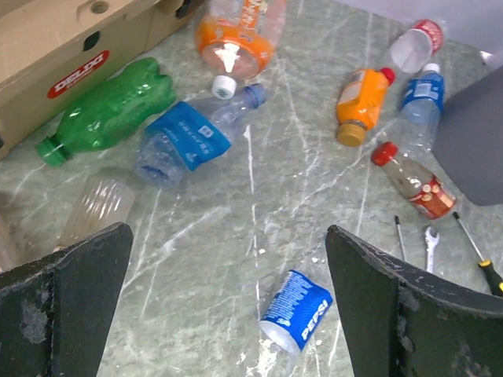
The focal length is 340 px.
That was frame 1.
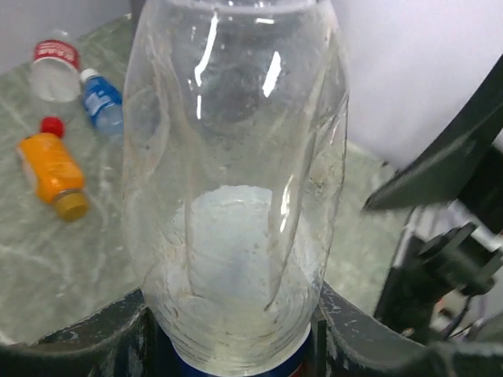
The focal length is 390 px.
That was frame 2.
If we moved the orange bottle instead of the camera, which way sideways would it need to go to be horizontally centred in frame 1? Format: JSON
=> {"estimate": "left"}
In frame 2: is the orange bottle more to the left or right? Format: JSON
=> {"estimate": "left"}
